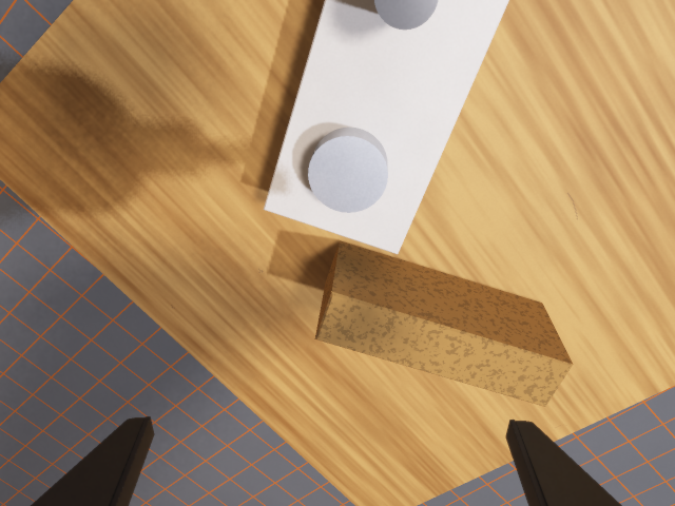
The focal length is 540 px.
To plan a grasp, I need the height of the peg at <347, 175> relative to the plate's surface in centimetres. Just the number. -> 1.2
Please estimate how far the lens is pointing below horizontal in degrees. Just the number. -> 63
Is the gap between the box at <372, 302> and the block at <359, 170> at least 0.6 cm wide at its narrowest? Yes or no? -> yes
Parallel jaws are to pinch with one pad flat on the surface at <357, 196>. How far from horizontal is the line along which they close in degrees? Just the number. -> 90
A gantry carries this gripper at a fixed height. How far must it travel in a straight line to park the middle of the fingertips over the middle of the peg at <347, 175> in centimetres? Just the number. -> 2.0
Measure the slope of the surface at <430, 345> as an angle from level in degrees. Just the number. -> 0
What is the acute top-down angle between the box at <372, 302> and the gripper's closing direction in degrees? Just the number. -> 16
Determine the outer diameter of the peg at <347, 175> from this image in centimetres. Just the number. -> 2.7
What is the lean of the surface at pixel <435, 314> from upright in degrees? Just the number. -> 0
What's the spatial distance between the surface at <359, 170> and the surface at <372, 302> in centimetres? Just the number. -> 4.9
